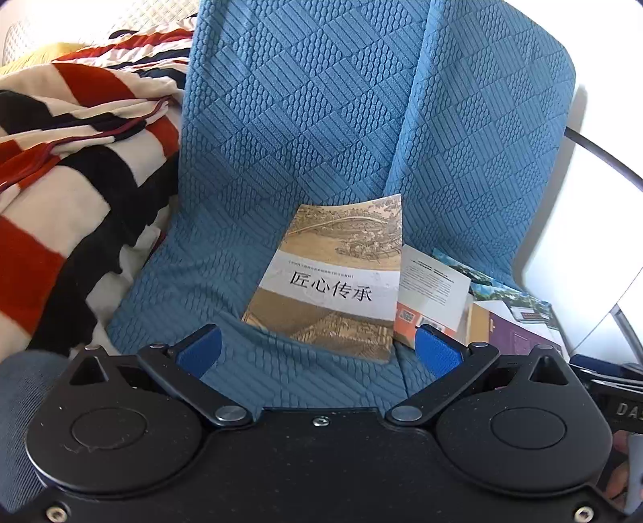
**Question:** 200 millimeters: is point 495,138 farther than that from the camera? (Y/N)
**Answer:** Y

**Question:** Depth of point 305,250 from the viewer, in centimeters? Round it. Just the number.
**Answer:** 46

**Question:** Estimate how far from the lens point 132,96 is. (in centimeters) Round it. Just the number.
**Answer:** 42

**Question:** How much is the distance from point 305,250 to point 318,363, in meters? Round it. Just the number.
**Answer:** 0.19

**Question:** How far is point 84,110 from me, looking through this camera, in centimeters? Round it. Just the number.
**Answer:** 34

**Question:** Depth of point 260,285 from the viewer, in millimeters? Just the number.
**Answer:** 395

